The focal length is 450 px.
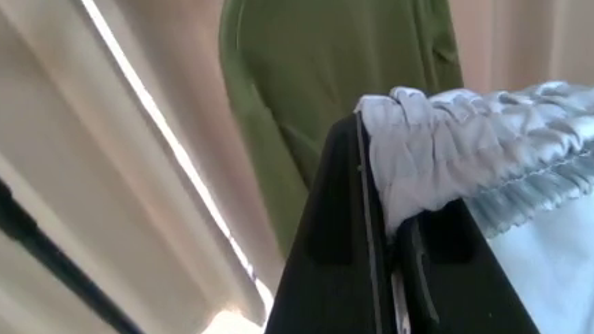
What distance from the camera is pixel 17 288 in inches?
30.10

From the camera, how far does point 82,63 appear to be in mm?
550

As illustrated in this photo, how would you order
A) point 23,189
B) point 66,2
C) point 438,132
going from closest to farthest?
point 438,132, point 66,2, point 23,189

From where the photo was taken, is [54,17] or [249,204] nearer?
[54,17]

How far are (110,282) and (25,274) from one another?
0.410 ft

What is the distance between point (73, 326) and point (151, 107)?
0.499 metres

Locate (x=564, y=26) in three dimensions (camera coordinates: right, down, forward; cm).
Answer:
(44.8, -23.4, 68.0)

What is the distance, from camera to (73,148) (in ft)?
2.054

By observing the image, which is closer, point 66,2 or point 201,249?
point 66,2

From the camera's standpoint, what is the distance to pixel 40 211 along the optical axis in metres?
0.676

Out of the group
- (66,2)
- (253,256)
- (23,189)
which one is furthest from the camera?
(253,256)

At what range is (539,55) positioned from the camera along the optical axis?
2.325 feet

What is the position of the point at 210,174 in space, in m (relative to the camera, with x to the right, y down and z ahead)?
(-0.131, 0.011, 0.702)

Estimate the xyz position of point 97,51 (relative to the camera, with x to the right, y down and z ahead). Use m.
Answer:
(-0.235, -0.139, 0.545)

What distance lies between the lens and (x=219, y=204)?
742 millimetres

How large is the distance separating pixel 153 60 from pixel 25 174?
9.60 inches

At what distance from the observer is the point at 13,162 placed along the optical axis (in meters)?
0.618

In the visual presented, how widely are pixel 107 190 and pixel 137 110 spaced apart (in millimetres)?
153

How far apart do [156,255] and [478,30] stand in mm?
651

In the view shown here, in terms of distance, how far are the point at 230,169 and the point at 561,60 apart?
60.1 centimetres

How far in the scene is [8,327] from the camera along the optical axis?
0.823 m

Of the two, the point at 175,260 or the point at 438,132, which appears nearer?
the point at 438,132

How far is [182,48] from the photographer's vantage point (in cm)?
57.2
